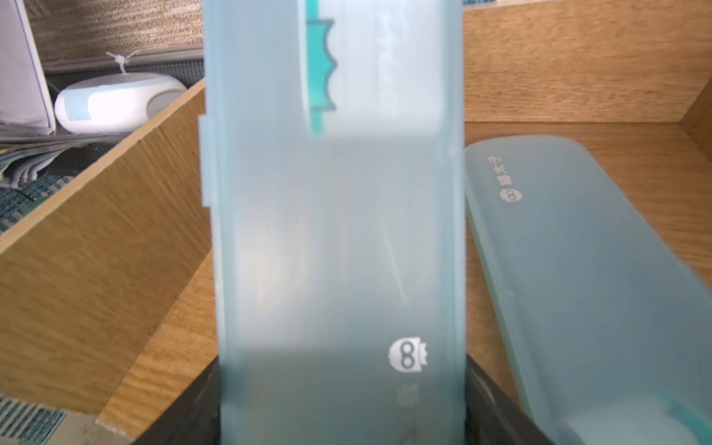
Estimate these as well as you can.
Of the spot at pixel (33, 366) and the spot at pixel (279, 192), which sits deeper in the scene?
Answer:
the spot at pixel (33, 366)
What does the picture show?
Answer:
A pale blue translucent case is held up close to the camera above a wooden drawer or box, with a similar case lying inside and a white object off to the left.
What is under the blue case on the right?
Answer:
A wooden surface
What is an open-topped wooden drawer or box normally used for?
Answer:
It is used for storing and organizing things.
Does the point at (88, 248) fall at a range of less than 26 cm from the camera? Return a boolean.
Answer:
true
